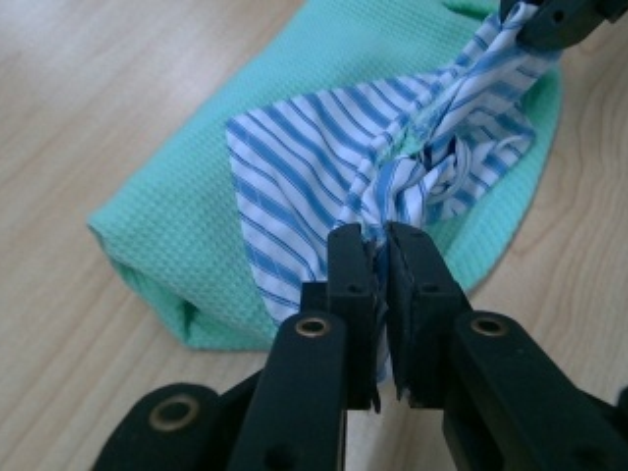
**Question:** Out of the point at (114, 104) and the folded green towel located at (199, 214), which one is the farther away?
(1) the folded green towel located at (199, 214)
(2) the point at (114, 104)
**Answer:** 2

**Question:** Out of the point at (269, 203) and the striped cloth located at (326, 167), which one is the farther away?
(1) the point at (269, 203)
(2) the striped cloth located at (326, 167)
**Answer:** 2

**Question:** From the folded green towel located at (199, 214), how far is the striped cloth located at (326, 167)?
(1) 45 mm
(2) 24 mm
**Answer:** 1

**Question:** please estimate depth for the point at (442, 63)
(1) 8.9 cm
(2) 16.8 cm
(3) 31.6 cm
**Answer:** 2

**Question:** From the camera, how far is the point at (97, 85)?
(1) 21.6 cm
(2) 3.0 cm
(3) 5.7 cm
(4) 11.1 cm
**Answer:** 1

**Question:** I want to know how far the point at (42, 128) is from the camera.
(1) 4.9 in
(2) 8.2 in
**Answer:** 2

